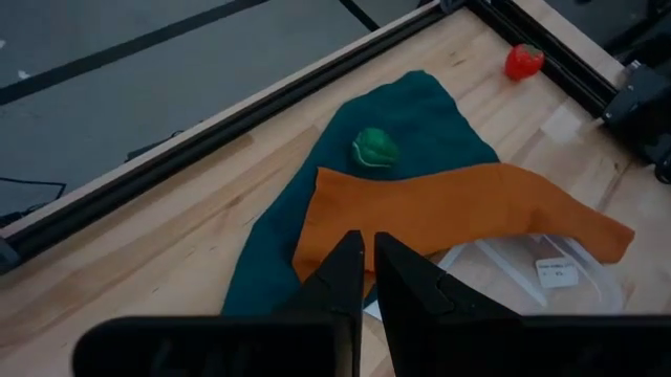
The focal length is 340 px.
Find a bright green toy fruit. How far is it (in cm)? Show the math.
Position in the image: (373, 147)
Edges: (352, 147), (396, 147)
Apparent span = 396 − 352 = 44 px
True span ≈ 5.4 cm
Depth = focal length × true span / apparent span = 340 × 5.4 / 44 = 41.7 cm
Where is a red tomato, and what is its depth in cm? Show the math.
Position in the image: (525, 59)
Edges: (508, 55), (539, 71)
Apparent span = √((539 − 508)² + (71 − 55)²) = 35 px
True span ≈ 5.5 cm
Depth = focal length × true span / apparent span = 340 × 5.5 / 35 = 53.4 cm
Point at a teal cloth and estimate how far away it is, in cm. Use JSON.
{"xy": [409, 108], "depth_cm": 48.3}
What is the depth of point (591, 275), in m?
0.38
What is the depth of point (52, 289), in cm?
30.6
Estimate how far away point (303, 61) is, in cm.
158.7
